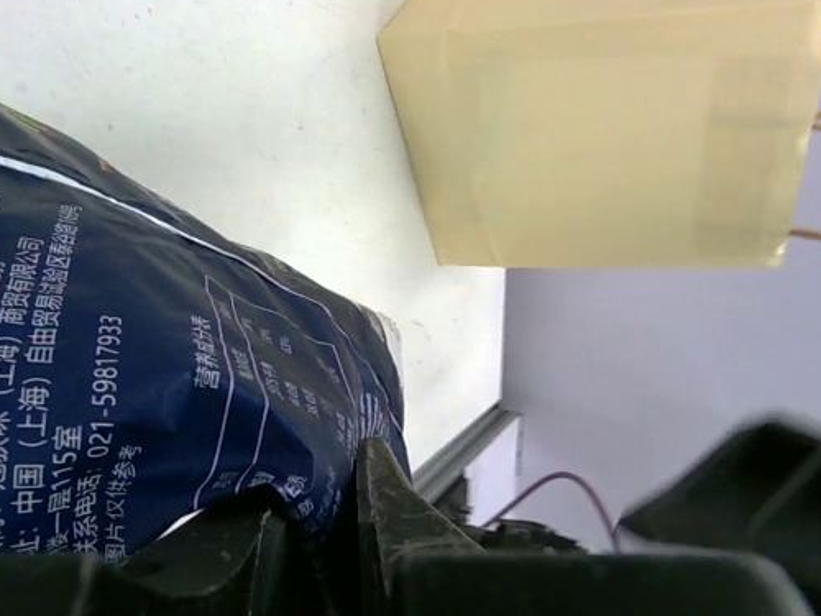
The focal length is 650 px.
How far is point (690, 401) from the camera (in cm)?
75.3
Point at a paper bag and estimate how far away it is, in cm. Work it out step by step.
Position in the image: (595, 120)
Opposite edges: (401, 122), (811, 122)
Apparent size = 811 - 401 = 410 px
Actual size ≈ 26.2 cm
Distance = focal length * actual size / apparent size = 650 * 26.2 / 410 = 41.5 cm
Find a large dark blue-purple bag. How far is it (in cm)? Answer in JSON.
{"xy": [77, 367], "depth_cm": 9.9}
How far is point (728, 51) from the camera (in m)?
0.352
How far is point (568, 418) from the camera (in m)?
0.837
